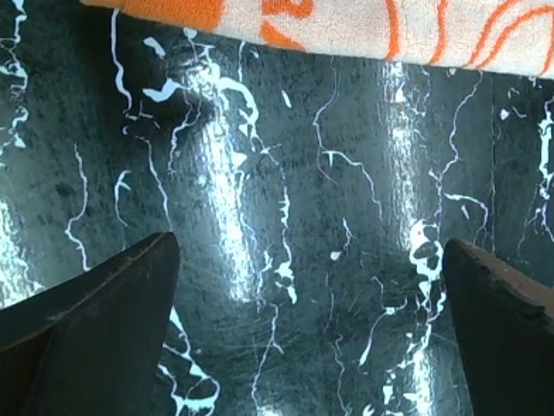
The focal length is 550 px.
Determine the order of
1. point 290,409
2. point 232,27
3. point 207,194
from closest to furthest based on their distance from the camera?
point 232,27, point 207,194, point 290,409

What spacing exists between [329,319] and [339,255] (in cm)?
4.0

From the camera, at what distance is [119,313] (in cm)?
10.9

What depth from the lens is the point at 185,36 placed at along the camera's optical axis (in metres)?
0.258

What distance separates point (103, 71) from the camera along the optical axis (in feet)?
0.826

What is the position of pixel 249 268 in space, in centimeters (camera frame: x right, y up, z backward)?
(-1.5, -3.2, -30.4)

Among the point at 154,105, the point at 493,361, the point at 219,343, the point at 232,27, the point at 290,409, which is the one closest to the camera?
the point at 493,361

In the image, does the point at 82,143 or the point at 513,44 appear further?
the point at 513,44

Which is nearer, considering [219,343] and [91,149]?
[91,149]

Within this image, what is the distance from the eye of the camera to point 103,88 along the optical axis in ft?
0.833

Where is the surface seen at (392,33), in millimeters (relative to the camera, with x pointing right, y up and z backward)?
(58, 87, -268)

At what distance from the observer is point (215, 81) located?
268 mm

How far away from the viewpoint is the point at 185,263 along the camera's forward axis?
0.292 metres

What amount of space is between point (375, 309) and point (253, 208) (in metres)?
0.106

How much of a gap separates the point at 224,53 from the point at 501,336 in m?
0.202

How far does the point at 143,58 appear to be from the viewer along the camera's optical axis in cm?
25.5

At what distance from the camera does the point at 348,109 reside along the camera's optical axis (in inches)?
11.60

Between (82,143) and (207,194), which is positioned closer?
(82,143)

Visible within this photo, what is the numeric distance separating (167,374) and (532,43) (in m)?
0.271

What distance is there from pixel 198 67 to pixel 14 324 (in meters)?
0.196

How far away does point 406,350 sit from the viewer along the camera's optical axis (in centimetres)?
35.8

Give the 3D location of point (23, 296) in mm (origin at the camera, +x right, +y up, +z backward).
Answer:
(-119, -41, -270)

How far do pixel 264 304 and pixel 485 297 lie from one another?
21.0cm
